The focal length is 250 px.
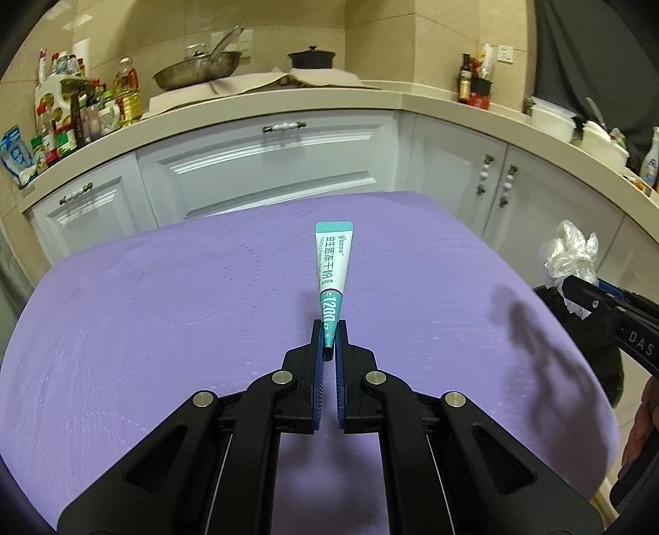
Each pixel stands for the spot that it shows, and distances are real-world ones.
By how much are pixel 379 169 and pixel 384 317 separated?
751mm

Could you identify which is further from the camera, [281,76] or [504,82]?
[504,82]

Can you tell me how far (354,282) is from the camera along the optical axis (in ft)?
0.832

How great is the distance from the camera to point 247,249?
29.8 centimetres

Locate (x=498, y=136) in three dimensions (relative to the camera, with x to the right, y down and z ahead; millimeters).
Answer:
(409, -316, 463)

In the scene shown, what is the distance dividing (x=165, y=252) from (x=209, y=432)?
12.35 inches

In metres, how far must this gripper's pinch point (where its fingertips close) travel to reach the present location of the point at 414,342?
0.102

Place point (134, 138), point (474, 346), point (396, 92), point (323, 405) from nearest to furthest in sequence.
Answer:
point (323, 405) → point (474, 346) → point (134, 138) → point (396, 92)

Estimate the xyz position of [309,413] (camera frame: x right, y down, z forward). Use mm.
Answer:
(-7, 44, 67)

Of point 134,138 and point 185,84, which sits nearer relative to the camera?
point 134,138

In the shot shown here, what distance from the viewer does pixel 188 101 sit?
0.517 metres

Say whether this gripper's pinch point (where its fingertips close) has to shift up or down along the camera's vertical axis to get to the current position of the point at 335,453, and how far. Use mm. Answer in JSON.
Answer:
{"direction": "down", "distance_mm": 87}

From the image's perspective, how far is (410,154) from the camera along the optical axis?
786mm

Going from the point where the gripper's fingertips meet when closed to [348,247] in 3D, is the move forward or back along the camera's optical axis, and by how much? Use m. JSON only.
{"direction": "forward", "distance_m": 0.020}

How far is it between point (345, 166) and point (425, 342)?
2.280ft

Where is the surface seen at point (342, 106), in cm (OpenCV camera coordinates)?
(3.2, -45.7, 62.8)

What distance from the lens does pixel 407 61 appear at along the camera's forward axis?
27.97 inches

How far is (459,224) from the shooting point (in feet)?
1.153

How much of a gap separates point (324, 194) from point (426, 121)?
16.23 inches

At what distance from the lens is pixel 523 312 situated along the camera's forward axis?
0.216m

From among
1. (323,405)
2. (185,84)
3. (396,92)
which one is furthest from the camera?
(396,92)

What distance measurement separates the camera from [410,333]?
20.6cm

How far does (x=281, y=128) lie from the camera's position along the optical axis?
0.585m

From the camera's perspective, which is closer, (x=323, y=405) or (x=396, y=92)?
(x=323, y=405)

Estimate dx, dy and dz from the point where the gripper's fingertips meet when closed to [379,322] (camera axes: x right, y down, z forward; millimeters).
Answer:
(42, 15, 85)

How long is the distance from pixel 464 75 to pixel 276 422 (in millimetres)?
1169

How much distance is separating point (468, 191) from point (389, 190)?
355 mm
